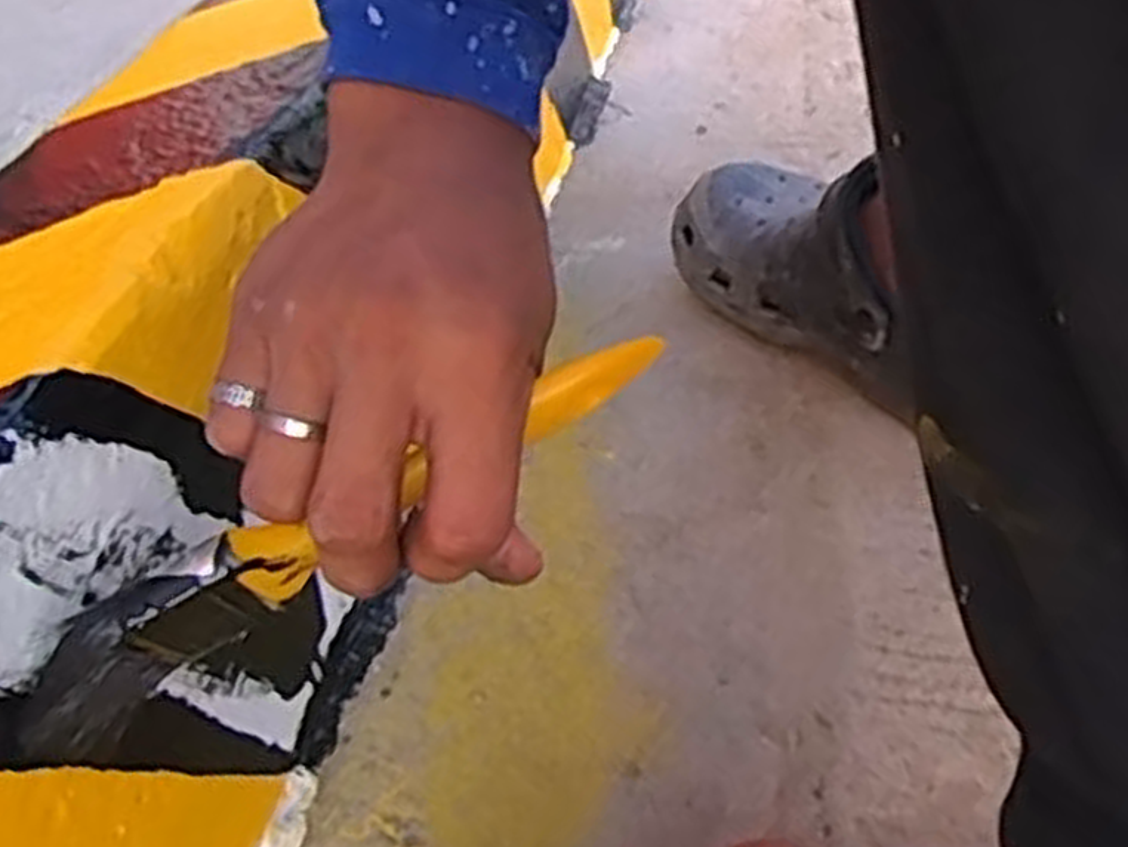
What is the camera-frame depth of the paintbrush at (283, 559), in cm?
30.9
